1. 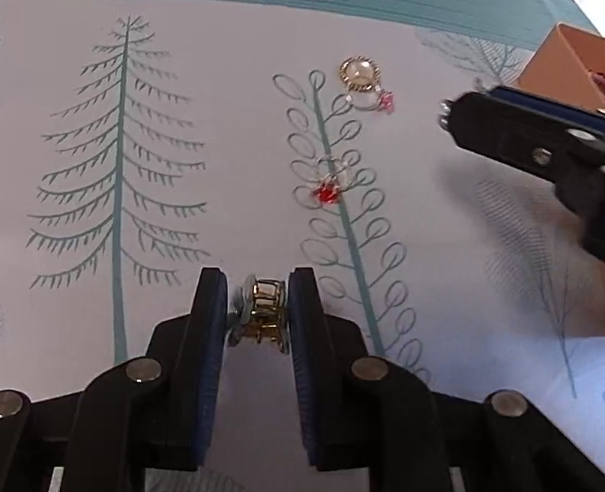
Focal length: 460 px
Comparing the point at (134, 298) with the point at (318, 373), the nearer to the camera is the point at (318, 373).
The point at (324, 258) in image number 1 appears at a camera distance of 166 mm.
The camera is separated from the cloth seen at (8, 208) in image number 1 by 137 mm.
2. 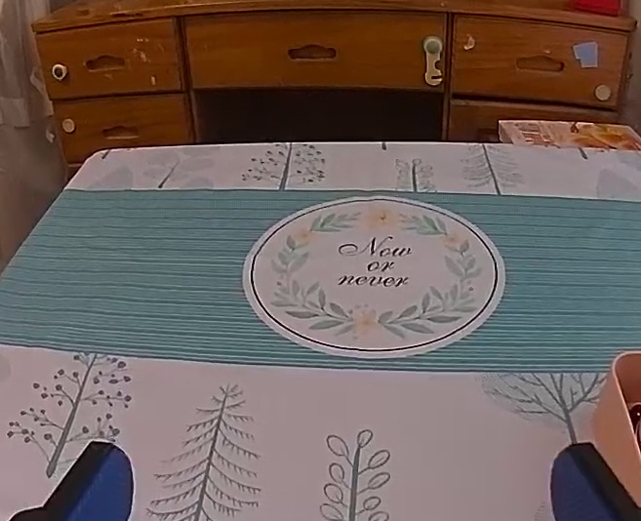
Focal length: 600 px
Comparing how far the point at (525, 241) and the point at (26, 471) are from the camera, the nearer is the point at (26, 471).
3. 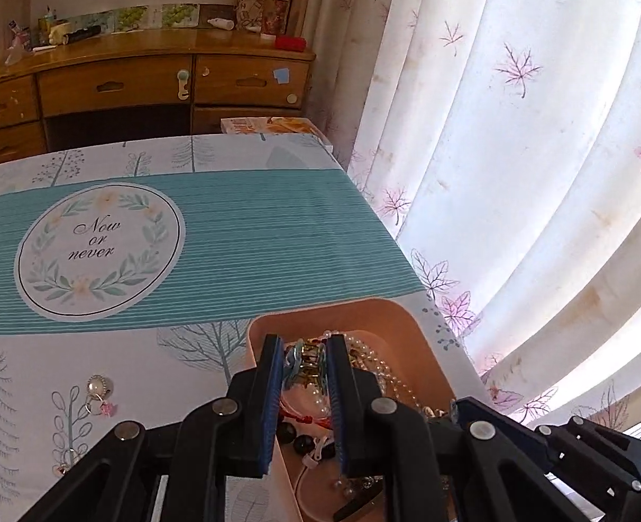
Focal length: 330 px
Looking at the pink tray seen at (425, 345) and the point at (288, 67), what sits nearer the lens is the pink tray seen at (425, 345).
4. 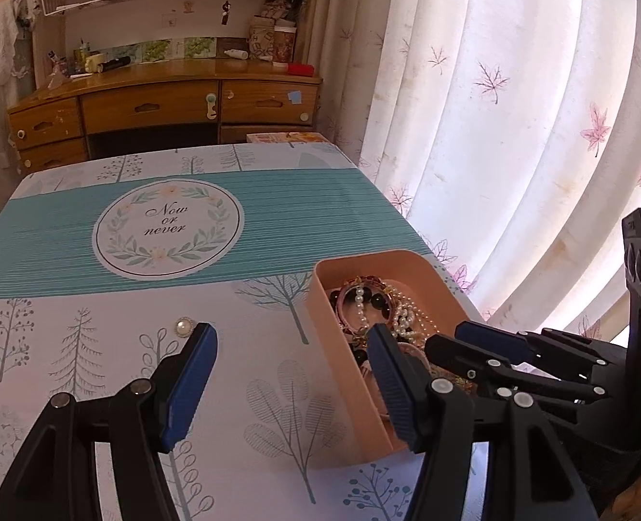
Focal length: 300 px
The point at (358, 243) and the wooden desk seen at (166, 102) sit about 817 mm from each other.
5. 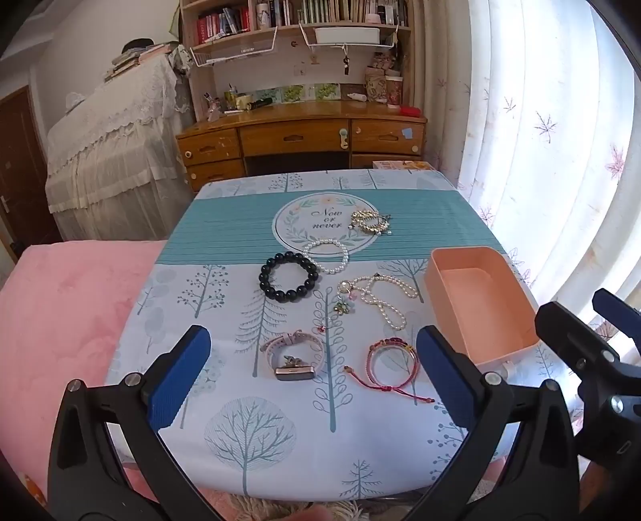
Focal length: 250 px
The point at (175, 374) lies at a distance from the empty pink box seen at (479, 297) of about 366 mm.
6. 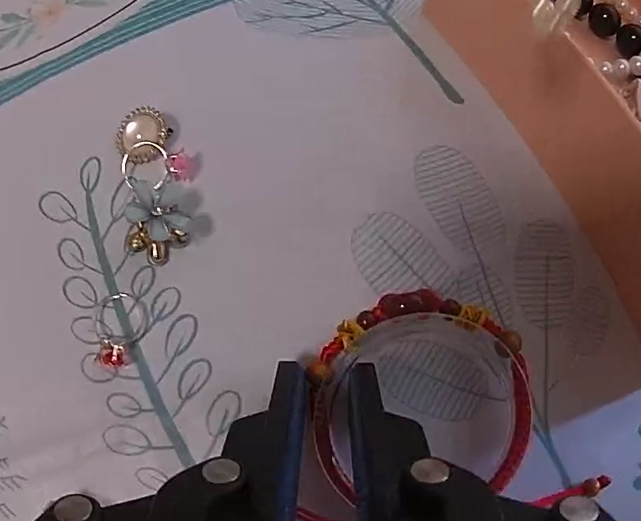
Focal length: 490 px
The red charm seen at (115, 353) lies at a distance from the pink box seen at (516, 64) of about 153 mm.
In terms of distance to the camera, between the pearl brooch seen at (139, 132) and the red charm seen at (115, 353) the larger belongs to the pearl brooch.
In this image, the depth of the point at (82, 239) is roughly 143 mm.
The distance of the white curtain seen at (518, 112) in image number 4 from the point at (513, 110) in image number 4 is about 9 mm.
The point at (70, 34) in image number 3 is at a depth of 705 mm.
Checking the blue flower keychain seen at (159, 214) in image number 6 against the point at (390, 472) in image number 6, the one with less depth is the point at (390, 472) in image number 6.
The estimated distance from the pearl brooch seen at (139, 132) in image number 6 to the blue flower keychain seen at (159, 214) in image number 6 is 31 mm.
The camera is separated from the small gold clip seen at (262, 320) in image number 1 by 130 mm.
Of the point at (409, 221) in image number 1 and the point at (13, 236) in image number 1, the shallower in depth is the point at (13, 236) in image number 1.
